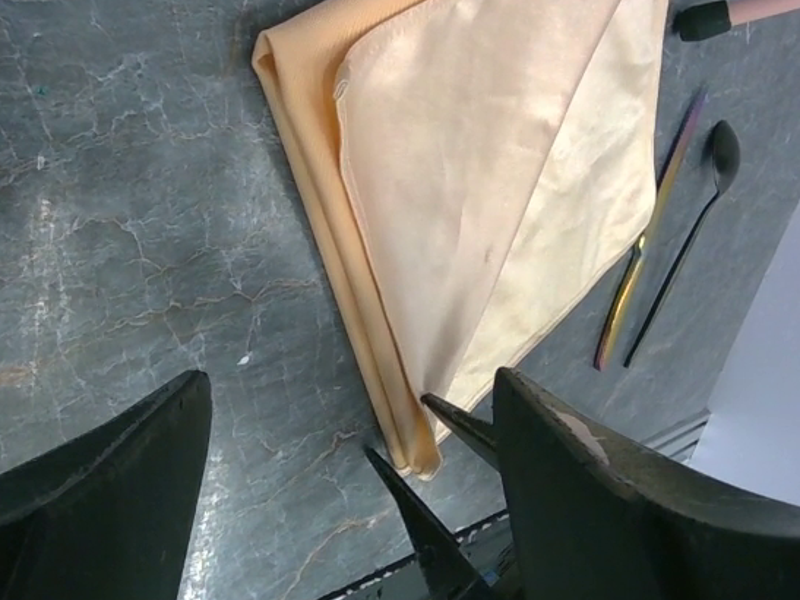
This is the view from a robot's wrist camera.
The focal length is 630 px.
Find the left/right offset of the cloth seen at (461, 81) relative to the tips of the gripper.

4.6 cm to the right

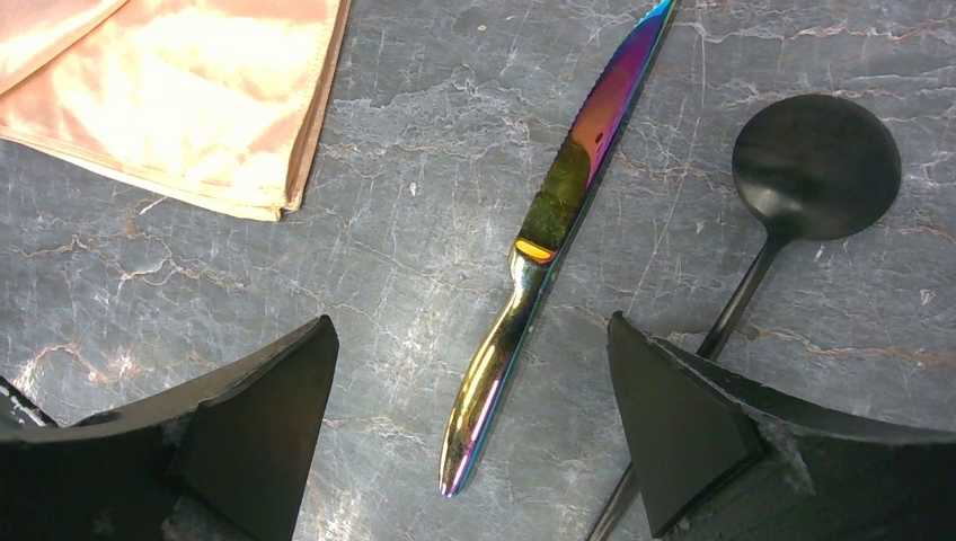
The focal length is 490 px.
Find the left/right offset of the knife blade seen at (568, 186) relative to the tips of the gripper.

3.8 cm to the right

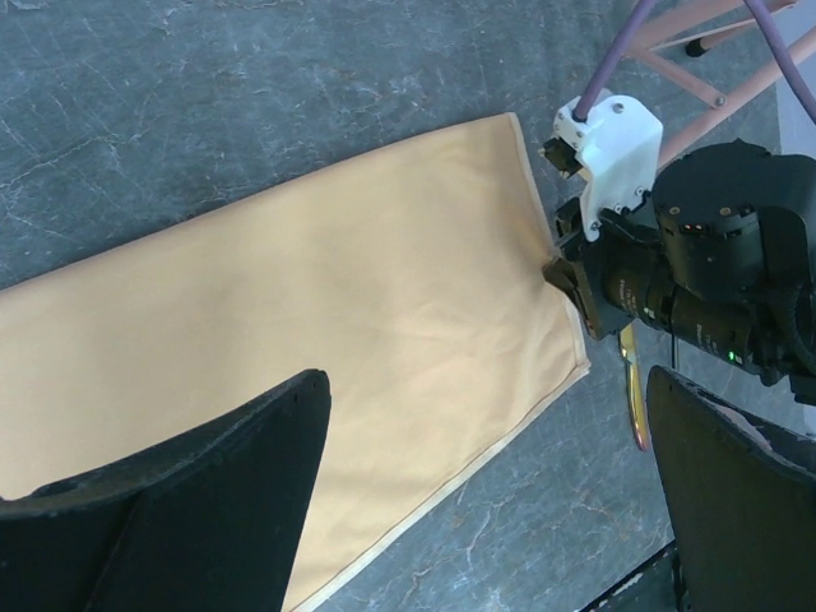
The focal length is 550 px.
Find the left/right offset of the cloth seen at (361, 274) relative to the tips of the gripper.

8.3 cm to the left

